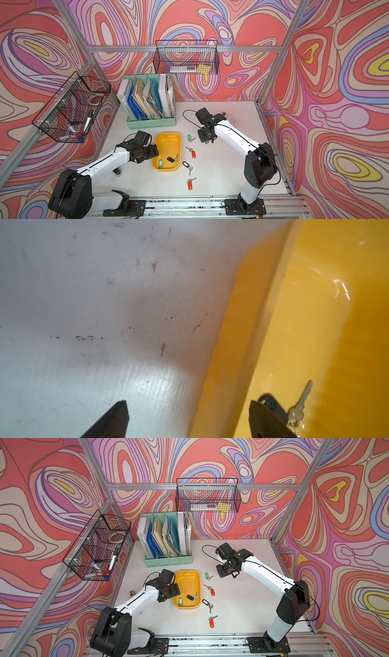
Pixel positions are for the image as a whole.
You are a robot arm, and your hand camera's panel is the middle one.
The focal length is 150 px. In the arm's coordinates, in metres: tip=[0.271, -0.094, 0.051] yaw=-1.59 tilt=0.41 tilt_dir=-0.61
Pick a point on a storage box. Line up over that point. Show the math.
Storage box: pixel (262, 323)
Going straight down, the gripper lands at: (176, 379)
Gap right in the image ~ 0.031 m
Gap up in the image ~ 0.054 m
Image right, in the arm's axes = (cos(yaw), sin(yaw)) = (cos(-1.59), sin(-1.59)) = (-0.019, -1.000)
Image up, in the arm's axes = (-sin(yaw), cos(yaw)) = (1.000, -0.019)
Move = gap right * image right + gap up * image up = 0.031 * (-0.019, -1.000) + 0.054 * (1.000, -0.019) = (0.053, -0.032) m
Goal = tip + move = (0.271, -0.094) + (0.053, -0.032) = (0.324, -0.126) m
Length of the move = sqrt(0.053**2 + (-0.032)**2) = 0.062 m
Lined up before moving (within 0.02 m)? 0.062 >= 0.02, so no
